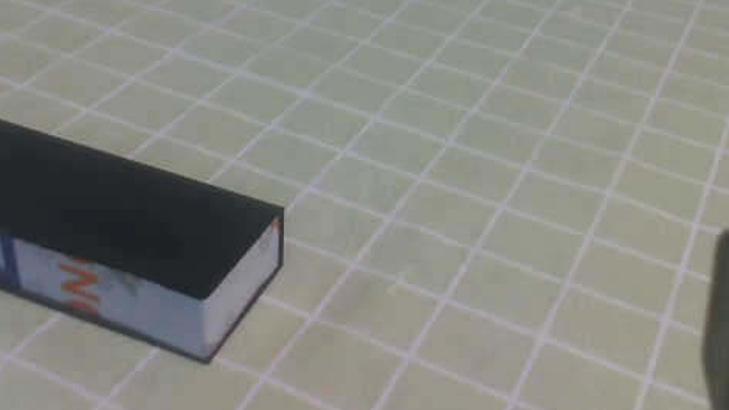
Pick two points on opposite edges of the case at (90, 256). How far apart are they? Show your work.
True span ≈ 7.6 cm
Opposite edges: (73, 314), (122, 157)
Span in pixels = sqrt((122 - 73)^2 + (314 - 157)^2) = 164 px
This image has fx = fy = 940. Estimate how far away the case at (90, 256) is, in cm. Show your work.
Distance from the camera = focal length * true span / span in pixels = 940 * 7.6 / 164 = 43.6 cm
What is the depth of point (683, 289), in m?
0.470
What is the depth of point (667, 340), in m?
0.440
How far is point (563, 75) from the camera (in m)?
0.634
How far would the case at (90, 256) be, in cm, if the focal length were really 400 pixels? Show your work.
Distance from the camera = focal length * true span / span in pixels = 400 * 7.6 / 164 = 18.5 cm
